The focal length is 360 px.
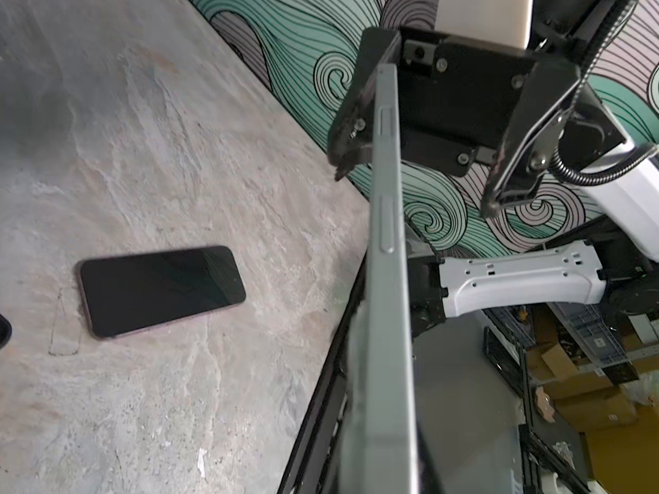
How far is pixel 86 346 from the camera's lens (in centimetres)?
34.1

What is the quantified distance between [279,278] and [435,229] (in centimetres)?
43.6

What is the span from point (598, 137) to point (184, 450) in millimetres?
427

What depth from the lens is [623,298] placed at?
0.38 m

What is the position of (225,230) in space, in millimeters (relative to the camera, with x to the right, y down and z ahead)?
(-126, -19, 476)

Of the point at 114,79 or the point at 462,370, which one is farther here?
the point at 462,370

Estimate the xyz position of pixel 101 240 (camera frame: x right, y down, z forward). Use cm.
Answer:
(-21.4, -0.7, 38.3)

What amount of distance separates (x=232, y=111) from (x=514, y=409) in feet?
2.62

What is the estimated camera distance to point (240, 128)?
0.57 metres

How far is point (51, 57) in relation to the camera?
426 mm

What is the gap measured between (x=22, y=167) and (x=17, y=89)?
0.08 m

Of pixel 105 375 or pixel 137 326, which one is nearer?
pixel 105 375

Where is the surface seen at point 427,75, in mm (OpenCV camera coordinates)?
(51, -83, 177)

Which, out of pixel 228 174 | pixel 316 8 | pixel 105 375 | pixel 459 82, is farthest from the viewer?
pixel 316 8

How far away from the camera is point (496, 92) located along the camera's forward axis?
0.17m

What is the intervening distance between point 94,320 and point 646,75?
781mm

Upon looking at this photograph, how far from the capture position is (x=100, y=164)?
1.352 ft

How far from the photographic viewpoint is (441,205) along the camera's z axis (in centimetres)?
75.7

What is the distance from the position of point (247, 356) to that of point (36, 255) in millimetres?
206

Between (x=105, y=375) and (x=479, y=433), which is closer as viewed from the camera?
(x=105, y=375)

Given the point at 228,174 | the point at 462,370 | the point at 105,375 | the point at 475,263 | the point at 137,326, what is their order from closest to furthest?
the point at 105,375, the point at 137,326, the point at 475,263, the point at 228,174, the point at 462,370

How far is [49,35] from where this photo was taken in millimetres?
436

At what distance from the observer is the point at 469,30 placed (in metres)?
0.17
